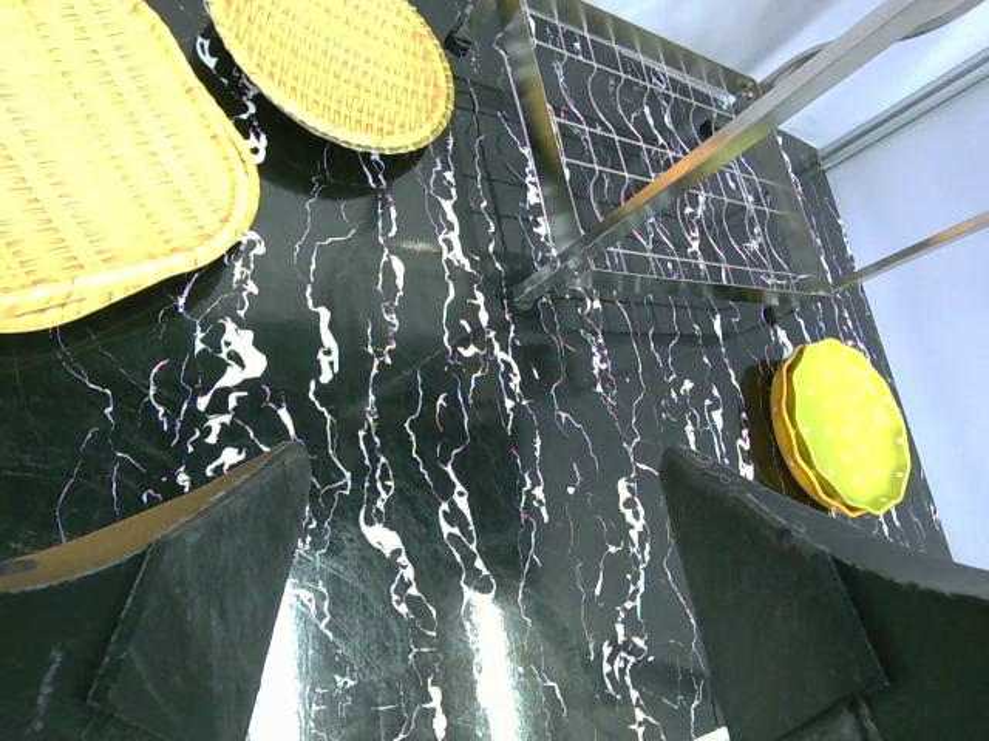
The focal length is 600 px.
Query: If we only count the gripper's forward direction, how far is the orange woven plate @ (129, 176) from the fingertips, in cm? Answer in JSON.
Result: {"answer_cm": 21.4}
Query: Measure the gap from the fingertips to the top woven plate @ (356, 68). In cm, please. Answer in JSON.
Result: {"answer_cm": 40.4}
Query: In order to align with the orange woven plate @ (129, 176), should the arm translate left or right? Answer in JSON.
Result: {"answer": "left"}
